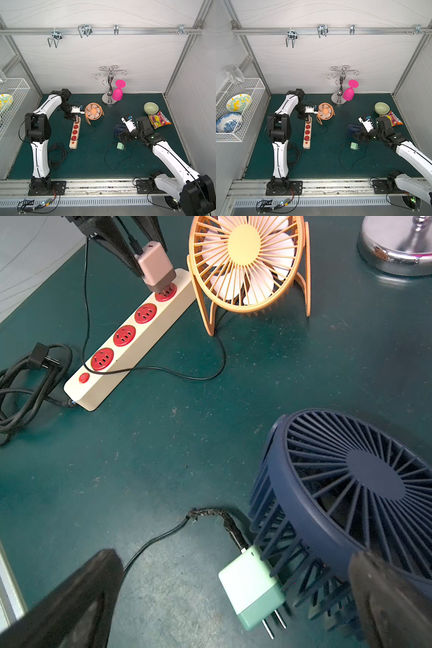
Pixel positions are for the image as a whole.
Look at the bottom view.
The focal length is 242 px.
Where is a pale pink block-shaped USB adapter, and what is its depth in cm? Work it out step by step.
Pixel: (156, 266)
Edges: (143, 273), (169, 259)
Span in pixels = sqrt((169 - 143)**2 + (273 - 259)**2) = 30 px
Physical span ~ 3.9 cm
Distance = focal length * physical span / span in pixels = 242 * 3.9 / 30 = 31.5 cm
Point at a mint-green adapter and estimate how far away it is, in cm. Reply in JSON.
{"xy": [251, 589], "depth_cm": 20.0}
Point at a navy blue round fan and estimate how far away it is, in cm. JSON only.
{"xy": [374, 492], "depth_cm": 14.5}
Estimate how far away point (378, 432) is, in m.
0.198
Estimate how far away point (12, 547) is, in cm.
30.1
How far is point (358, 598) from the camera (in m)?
0.094
